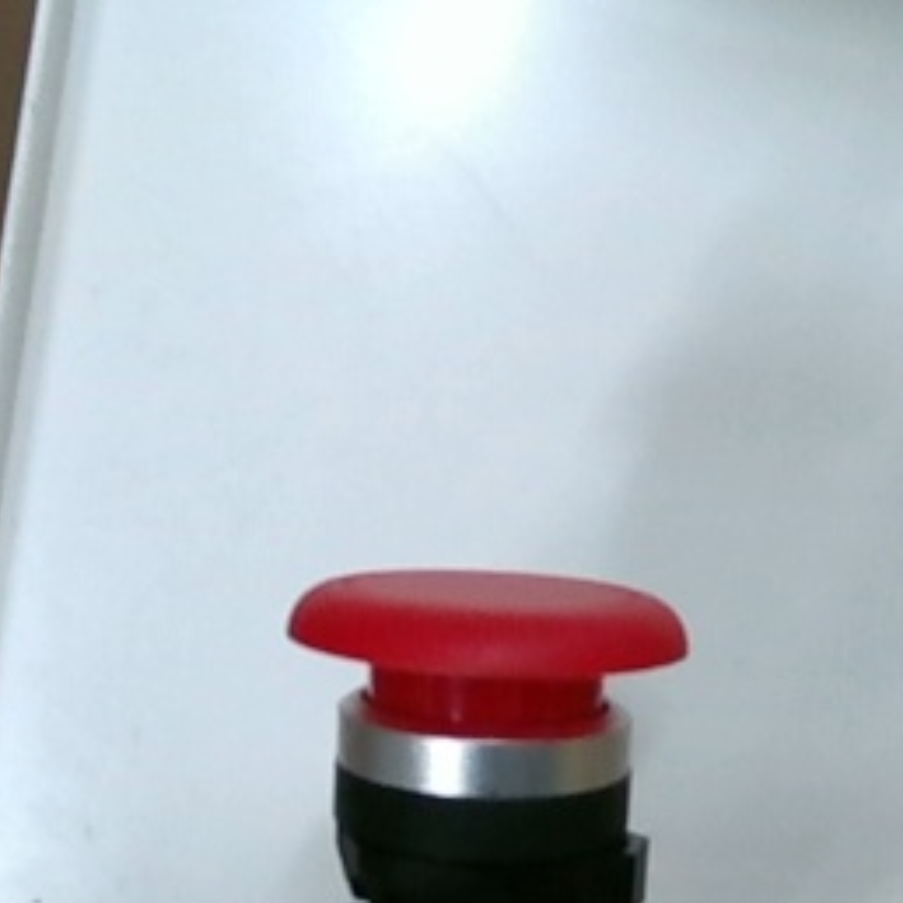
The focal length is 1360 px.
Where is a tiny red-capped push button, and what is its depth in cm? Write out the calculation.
Position in the image: (498, 656)
Endpoints: (297, 642), (657, 666)
Size in the image = √((657 − 297)² + (666 − 642)²) = 361 px
Real size ≈ 3.5 cm
Distance from the camera = focal length × real size / size in the image = 1360 × 3.5 / 361 = 13.2 cm
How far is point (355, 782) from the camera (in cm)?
13.2
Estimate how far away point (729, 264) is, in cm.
19.6
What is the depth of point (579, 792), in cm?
13.0
